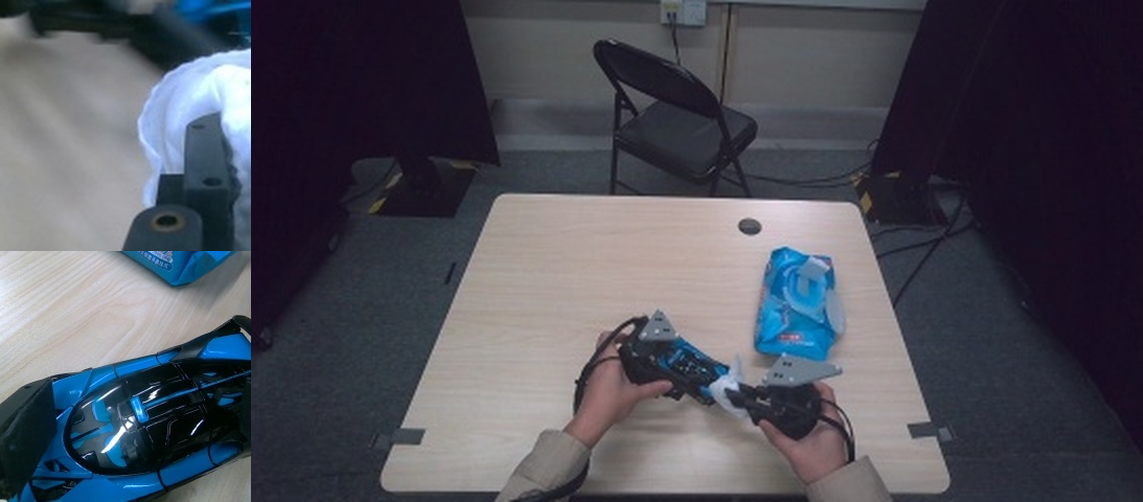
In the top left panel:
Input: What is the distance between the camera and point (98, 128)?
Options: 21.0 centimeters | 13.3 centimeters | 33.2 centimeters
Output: 21.0 centimeters
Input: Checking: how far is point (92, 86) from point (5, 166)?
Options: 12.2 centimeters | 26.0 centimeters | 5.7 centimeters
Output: 5.7 centimeters
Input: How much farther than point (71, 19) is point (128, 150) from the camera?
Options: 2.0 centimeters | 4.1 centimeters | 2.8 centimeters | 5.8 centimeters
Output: 5.8 centimeters
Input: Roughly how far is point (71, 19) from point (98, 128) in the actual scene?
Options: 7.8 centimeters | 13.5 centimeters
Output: 7.8 centimeters
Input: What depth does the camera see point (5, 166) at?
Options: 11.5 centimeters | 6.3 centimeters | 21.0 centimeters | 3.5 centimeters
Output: 21.0 centimeters
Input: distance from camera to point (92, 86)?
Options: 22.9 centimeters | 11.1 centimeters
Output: 22.9 centimeters
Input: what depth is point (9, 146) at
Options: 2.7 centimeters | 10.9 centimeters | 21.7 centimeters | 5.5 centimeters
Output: 21.7 centimeters
